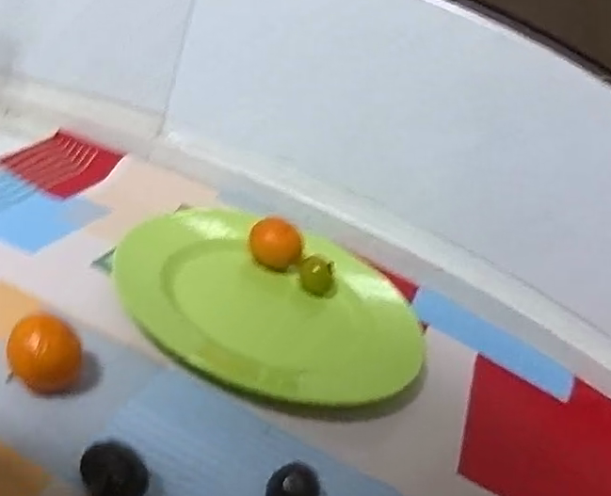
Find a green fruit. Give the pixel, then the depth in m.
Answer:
[315, 275], 0.422 m

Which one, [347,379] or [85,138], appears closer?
[347,379]

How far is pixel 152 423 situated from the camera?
271 millimetres

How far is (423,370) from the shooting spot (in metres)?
0.404

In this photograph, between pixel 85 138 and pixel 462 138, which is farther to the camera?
pixel 85 138

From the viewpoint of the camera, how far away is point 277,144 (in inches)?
19.85

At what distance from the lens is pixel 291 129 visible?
49.7 cm

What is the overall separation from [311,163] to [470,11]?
190 millimetres

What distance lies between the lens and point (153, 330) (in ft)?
1.013

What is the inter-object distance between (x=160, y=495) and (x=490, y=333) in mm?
322

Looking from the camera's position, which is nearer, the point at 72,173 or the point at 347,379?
the point at 347,379

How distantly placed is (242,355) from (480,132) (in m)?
0.264

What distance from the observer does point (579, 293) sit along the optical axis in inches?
18.02

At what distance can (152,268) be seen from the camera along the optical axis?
0.374 m

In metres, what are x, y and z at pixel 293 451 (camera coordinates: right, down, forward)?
(-0.005, 0.105, 0.288)

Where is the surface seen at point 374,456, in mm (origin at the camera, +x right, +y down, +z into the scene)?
(40, 114, 307)

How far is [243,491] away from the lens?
0.830 feet

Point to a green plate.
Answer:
(273, 357)

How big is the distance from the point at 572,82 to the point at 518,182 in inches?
3.79
